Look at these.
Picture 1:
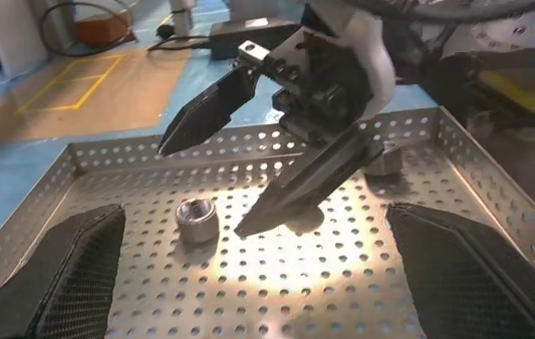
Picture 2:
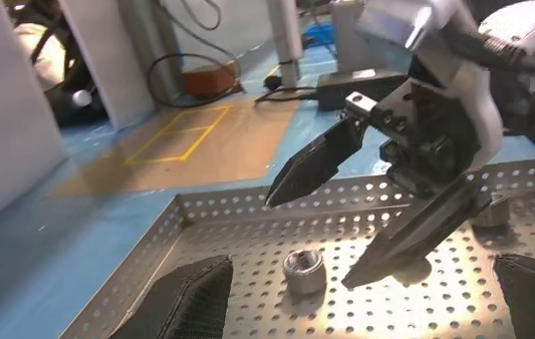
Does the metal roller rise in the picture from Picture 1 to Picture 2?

no

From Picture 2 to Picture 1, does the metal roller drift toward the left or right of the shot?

left

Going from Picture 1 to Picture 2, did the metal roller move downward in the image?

yes

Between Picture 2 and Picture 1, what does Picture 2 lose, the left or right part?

right

